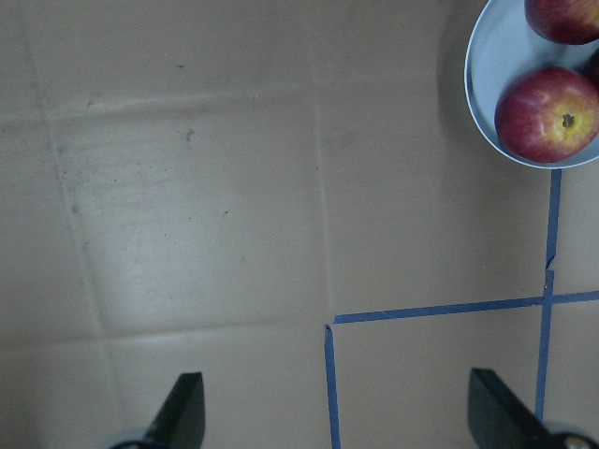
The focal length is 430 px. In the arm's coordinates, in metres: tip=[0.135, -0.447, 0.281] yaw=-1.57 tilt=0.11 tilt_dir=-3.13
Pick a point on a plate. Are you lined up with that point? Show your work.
Plate: at (506, 49)
Where the gripper would land: (313, 224)
Offset right in the image ≈ 0.176 m
Offset up in the image ≈ 0.163 m
Image right, in the arm's axes = (cos(yaw), sin(yaw)) = (cos(-1.57), sin(-1.57)) = (0.001, -1.000)
Image up, in the arm's axes = (-sin(yaw), cos(yaw)) = (1.000, 0.001)
Move = offset right · image right + offset up · image up = 0.176 · (0.001, -1.000) + 0.163 · (1.000, 0.001) = (0.163, -0.176) m
Target = tip + move = (0.135, -0.447) + (0.163, -0.176) = (0.298, -0.623) m
Length of the move = √(0.163² + (-0.176)²) = 0.240 m
Lined up (within 0.02 m)? 0.240 ≥ 0.02, so no
